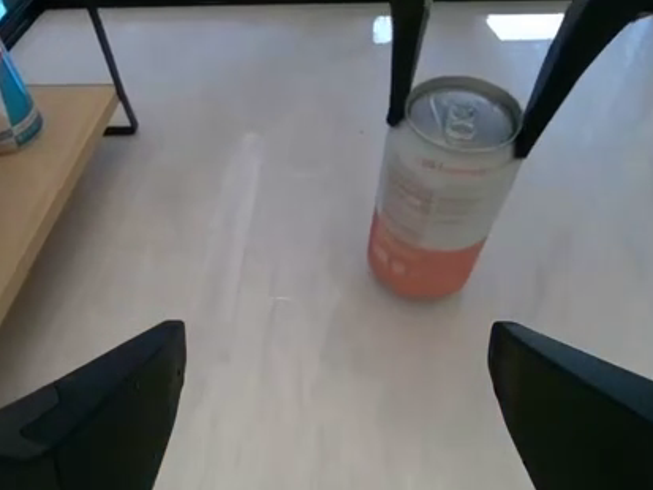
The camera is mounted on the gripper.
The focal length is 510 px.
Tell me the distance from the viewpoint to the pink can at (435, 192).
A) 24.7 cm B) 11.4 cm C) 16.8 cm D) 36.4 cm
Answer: A
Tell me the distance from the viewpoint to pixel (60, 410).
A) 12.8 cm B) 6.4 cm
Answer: B
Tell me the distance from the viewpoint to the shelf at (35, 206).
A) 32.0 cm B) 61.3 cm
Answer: A
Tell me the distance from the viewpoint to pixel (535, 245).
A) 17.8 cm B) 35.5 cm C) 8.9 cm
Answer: B
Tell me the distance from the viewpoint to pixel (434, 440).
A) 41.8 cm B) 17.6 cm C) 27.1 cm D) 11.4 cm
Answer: C
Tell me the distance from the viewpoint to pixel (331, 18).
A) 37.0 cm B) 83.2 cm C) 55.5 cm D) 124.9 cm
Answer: C
